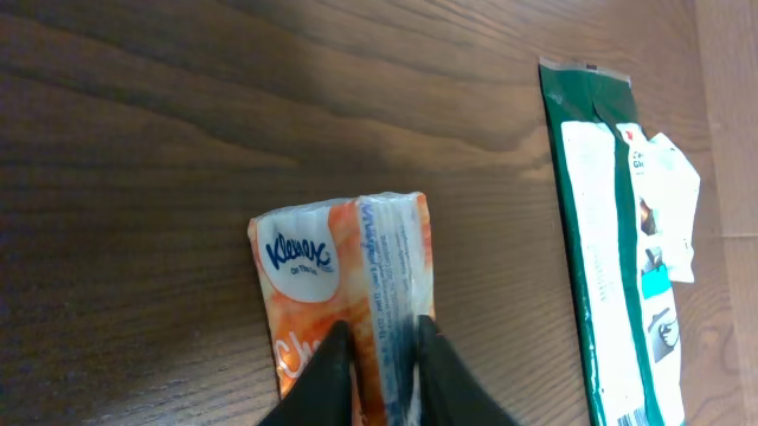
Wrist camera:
**Question:** After the green package @ column 601, row 147 and the small orange-and-white tissue pack @ column 340, row 249 trade places, the green package @ column 601, row 147 ends up on which side of where it started in the image, left or right?
**Answer:** left

**Question:** Which way must the camera pan, left or right, for the green package @ column 601, row 147 to leave the frame without ever passing the middle?
**Answer:** left

**Question:** Ranking the objects by how close they appear to the image's bottom edge, closest first, does the small orange-and-white tissue pack @ column 340, row 249 rank above the green package @ column 601, row 147?
**Answer:** yes

